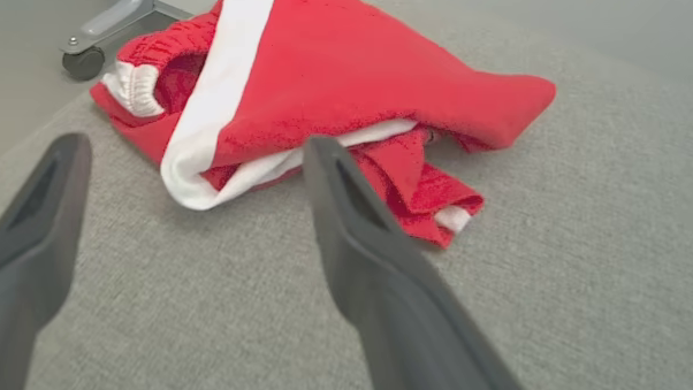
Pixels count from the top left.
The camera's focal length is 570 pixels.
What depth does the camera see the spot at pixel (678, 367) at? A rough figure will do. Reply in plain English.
The distance between the lens and the spot at pixel (678, 367) is 24 cm.

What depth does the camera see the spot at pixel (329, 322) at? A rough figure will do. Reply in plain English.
The distance between the lens and the spot at pixel (329, 322) is 21 cm.

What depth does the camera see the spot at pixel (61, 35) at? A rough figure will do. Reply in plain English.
The distance between the lens and the spot at pixel (61, 35) is 91 cm.

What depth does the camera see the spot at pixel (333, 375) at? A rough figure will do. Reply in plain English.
The distance between the lens and the spot at pixel (333, 375) is 20 cm.

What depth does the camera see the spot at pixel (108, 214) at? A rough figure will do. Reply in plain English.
The distance between the lens and the spot at pixel (108, 214) is 23 cm.

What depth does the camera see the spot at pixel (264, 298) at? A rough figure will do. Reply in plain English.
The distance between the lens and the spot at pixel (264, 298) is 22 cm.

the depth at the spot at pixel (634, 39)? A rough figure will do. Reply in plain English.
In this image, the depth of the spot at pixel (634, 39) is roughly 70 cm.

